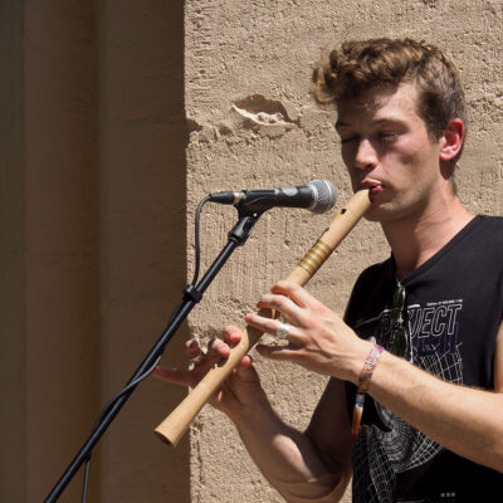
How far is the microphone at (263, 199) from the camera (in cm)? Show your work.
Edge pixels: (206, 197), (337, 196)
True span across the line of sight ≈ 27.1 cm
Apparent span = sqrt((337 - 206)^2 + (197 - 196)^2) = 131 px
Focal length ≈ 2130 px
Distance from the camera = focal length * true span / apparent span = 2130 * 27.1 / 131 = 440.6 cm
